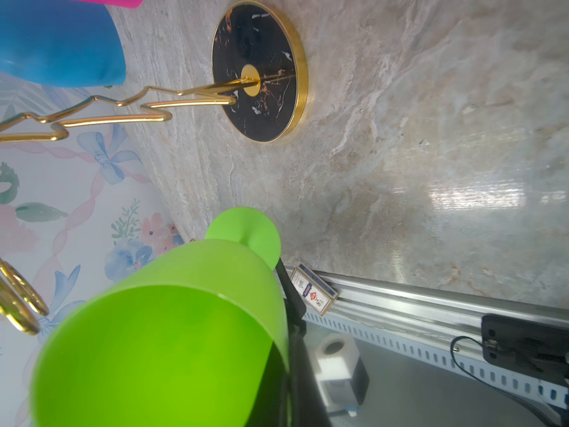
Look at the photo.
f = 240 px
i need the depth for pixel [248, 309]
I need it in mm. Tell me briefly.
From the lens, pixel [248, 309] is about 75 mm away.
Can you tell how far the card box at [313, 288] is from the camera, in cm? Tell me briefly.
The card box at [313, 288] sits 43.9 cm from the camera.
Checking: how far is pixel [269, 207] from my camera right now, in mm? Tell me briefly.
The z-distance from the camera to pixel [269, 207] is 449 mm.
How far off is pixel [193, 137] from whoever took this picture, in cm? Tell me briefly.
Relative to the camera, pixel [193, 137] sits at a depth of 49.6 cm.
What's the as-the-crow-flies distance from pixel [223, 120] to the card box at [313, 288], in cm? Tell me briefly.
The segment joining pixel [223, 120] and the card box at [313, 288] has a length of 32.3 cm.
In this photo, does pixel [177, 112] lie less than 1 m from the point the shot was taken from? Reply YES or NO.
YES
